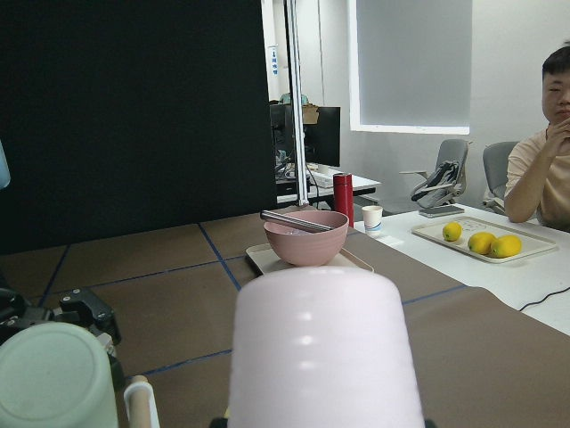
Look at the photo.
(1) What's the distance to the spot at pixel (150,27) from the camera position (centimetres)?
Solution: The spot at pixel (150,27) lies at roughly 124.3 centimetres from the camera.
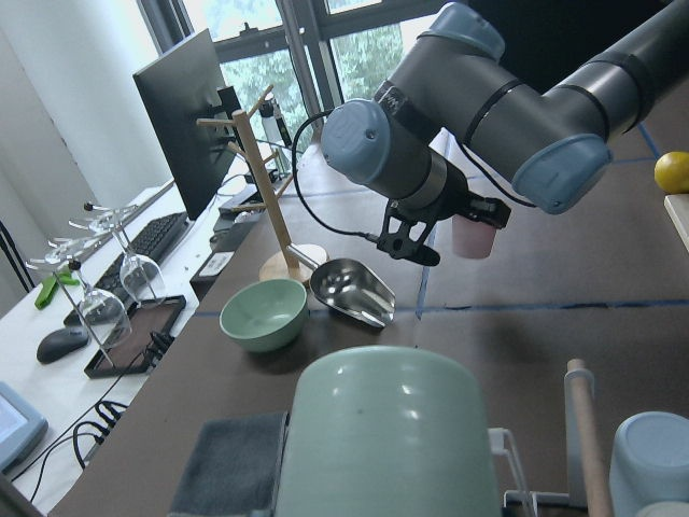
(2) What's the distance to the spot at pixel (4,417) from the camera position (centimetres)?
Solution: The spot at pixel (4,417) lies at roughly 88.3 centimetres from the camera.
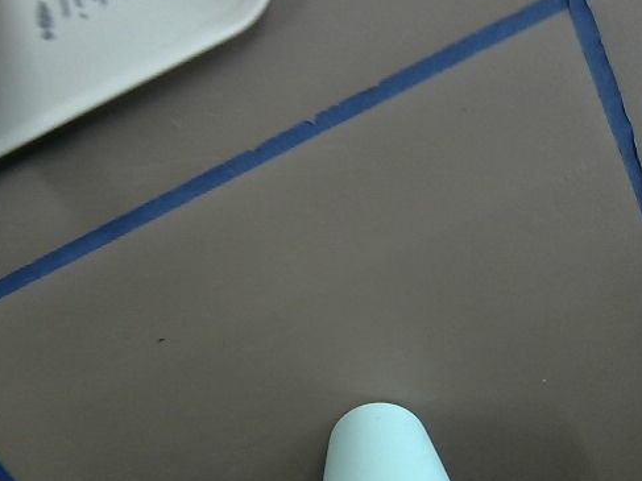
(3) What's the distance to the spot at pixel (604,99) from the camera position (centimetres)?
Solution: The spot at pixel (604,99) lies at roughly 30.1 centimetres from the camera.
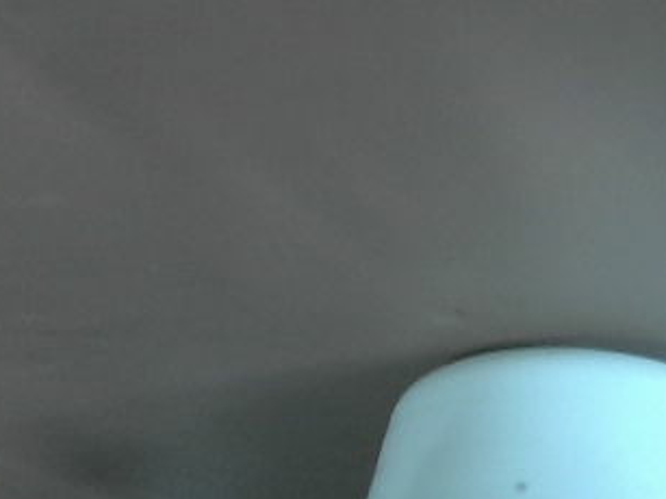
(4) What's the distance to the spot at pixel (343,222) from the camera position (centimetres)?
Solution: The spot at pixel (343,222) lies at roughly 11.7 centimetres from the camera.
